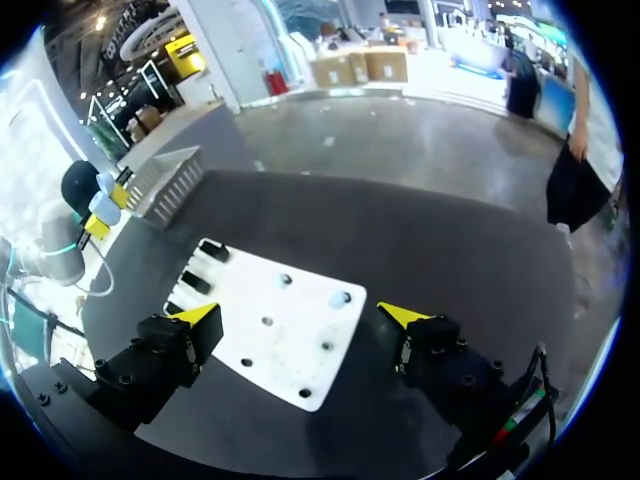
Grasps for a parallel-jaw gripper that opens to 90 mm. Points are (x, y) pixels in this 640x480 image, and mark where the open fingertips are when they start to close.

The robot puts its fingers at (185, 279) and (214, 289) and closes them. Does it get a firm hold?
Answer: Yes

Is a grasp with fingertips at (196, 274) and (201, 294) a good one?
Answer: No

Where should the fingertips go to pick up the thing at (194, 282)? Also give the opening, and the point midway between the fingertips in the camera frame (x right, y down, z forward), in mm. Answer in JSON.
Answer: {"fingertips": [[192, 295], [204, 273]], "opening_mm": 42, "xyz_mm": [-174, 81, 300]}

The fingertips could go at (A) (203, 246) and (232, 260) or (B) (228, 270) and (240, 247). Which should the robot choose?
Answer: A

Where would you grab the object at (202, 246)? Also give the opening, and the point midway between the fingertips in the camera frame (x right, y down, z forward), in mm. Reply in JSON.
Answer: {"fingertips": [[208, 270], [225, 237]], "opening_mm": 64, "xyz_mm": [-147, 33, 324]}

